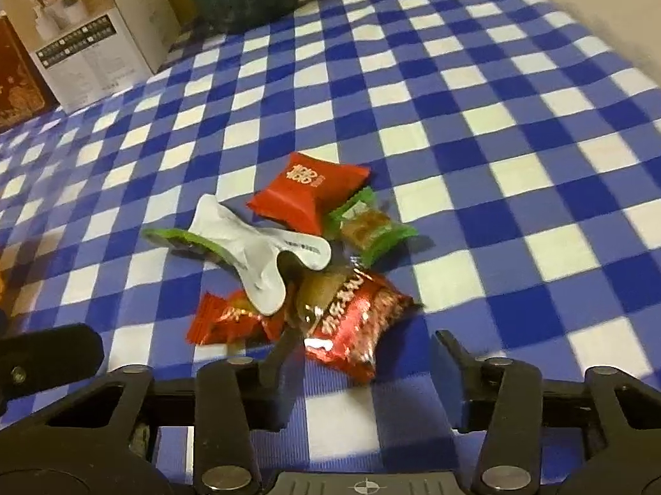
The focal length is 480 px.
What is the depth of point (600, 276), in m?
0.19
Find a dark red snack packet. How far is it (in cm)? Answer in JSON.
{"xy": [311, 186], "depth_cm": 24.0}
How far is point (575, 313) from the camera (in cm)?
18.4
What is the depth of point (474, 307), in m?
0.20
